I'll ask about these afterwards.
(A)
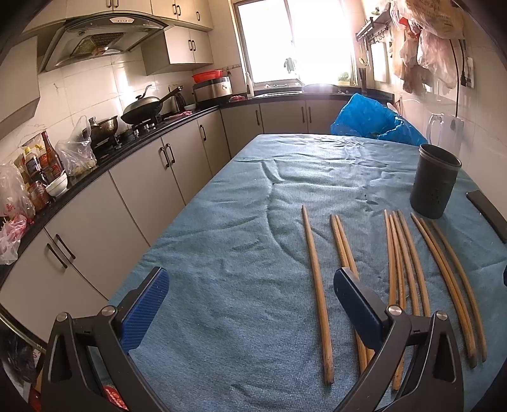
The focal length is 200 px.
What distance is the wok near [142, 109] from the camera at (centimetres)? From the viewpoint of this photo, the wok near [142, 109] is 97.3 cm away.
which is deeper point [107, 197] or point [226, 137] Of point [107, 197] and point [226, 137], the camera is farther from point [226, 137].
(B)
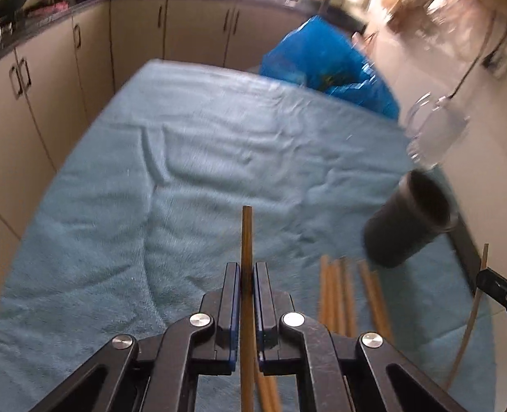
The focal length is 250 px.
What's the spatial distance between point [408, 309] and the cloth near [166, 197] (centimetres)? The distance separating point [408, 309] and the cloth near [166, 197] is roughly 32.2 cm.
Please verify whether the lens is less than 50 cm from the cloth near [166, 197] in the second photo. yes
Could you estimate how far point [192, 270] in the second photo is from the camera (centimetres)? In camera coordinates, point [192, 270] in the second photo has a depth of 22.7 cm.
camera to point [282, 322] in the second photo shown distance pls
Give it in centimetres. The depth of point [282, 322] in the second photo shown is 7.8 cm.
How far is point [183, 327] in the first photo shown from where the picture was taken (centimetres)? From where the picture was taken, point [183, 327] in the first photo shown is about 16.1 cm away.
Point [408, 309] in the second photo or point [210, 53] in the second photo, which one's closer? Of the two, point [210, 53] in the second photo and point [408, 309] in the second photo, the one nearest the camera is point [408, 309] in the second photo.
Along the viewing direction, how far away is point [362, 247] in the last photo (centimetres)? Measured from the camera, point [362, 247] in the last photo is 29.1 cm away.
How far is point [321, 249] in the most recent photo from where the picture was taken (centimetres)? The camera sees point [321, 249] in the most recent photo at a depth of 27.5 cm.
